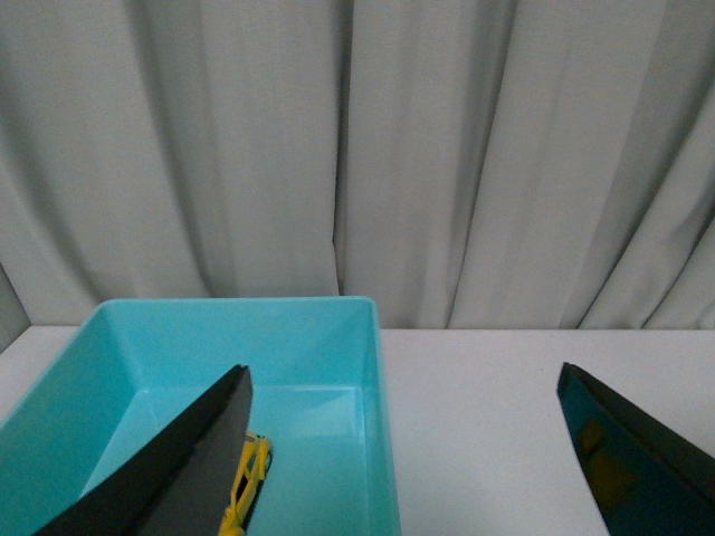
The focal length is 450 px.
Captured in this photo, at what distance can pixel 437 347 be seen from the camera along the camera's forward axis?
1.623ft

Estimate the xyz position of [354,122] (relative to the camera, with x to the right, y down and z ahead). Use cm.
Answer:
(-0.2, -12.9, 37.7)

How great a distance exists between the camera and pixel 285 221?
42.8 cm

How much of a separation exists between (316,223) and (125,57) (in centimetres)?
20.4

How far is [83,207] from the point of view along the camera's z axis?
1.433 feet

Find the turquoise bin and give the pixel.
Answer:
(374,381)

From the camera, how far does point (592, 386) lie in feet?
0.296

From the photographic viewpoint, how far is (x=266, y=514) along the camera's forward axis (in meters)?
0.331

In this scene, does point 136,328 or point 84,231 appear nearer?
point 136,328

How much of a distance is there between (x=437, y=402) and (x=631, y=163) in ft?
0.960

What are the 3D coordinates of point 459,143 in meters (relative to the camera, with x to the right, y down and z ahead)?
(0.092, -0.117, 0.399)

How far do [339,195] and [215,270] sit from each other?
0.164 m

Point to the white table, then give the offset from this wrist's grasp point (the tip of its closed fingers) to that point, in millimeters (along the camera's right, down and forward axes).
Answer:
[480, 424], offset (105, 117, 306)

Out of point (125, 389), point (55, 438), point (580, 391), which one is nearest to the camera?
point (580, 391)

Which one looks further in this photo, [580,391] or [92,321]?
[92,321]

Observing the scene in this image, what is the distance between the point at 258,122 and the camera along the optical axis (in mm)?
373

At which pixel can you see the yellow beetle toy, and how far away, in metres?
(248, 481), 0.325 metres

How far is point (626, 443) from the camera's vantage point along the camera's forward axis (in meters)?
0.079

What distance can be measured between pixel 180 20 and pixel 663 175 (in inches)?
17.68

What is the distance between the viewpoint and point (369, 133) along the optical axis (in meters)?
0.383
